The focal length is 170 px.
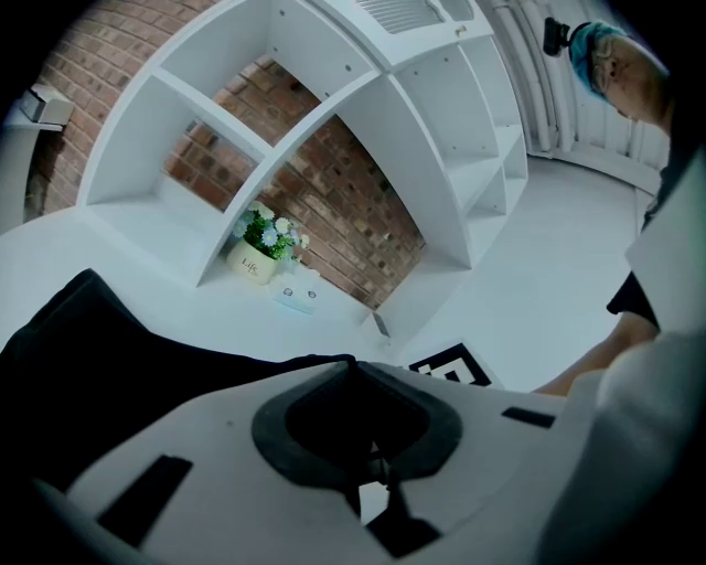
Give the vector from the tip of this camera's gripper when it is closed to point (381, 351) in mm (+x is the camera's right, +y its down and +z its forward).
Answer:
(115, 245, 543)

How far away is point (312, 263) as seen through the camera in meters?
0.636

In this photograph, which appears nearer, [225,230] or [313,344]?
[225,230]

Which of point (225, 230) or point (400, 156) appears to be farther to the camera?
point (400, 156)

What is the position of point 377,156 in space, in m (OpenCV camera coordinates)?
(0.082, -0.382, 0.445)

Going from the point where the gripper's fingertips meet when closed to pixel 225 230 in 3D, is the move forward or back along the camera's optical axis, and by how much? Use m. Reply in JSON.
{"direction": "forward", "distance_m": 0.107}

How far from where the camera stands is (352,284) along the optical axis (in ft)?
2.527

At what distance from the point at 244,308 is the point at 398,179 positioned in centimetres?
56.2

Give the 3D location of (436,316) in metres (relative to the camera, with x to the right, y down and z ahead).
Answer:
(0.348, 0.151, 0.634)

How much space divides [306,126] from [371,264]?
2.014 ft

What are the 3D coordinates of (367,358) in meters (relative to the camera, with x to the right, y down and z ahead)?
(0.055, 0.261, 0.521)

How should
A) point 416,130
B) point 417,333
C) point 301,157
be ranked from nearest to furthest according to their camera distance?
1. point 416,130
2. point 301,157
3. point 417,333

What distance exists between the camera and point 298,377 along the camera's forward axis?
8.4cm

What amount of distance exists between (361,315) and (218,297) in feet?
1.896

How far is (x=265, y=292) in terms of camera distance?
391mm

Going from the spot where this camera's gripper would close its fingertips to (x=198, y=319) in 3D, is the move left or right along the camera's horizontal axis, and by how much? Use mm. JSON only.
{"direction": "left", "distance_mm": 235}

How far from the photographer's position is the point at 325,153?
0.465 meters

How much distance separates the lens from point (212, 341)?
0.189 m

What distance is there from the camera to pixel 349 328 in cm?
61.4

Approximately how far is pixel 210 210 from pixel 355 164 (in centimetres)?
48.1

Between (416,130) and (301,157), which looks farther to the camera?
(301,157)

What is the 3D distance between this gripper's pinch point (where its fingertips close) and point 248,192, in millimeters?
257

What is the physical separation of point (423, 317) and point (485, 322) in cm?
24.8

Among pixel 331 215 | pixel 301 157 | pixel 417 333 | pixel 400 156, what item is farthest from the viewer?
pixel 417 333

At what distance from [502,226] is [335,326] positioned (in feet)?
2.695

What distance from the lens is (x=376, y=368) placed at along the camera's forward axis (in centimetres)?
9.8

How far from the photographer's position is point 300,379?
0.082m
